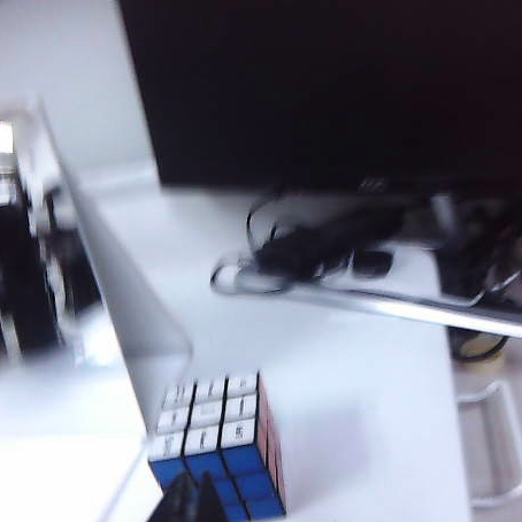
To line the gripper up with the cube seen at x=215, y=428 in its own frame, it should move 0.008 m left and 0.125 m down.
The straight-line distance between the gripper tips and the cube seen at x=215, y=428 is 0.176 m.
